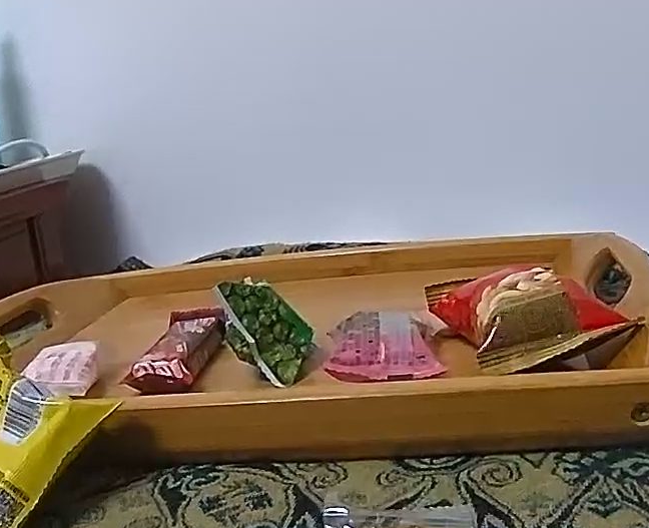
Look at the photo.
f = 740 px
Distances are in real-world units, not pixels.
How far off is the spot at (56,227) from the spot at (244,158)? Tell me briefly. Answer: Best guess: 19.1 cm.
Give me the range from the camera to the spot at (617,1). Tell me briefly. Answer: 58.1 cm or so.
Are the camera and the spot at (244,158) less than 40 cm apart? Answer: No.
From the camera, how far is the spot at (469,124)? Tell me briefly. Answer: Approximately 64.5 cm.
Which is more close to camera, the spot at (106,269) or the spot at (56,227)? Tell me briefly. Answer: The spot at (56,227).
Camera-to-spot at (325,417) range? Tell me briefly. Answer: Depth: 25.1 cm.
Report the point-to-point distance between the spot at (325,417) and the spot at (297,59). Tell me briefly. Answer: That's roughly 49.0 cm.
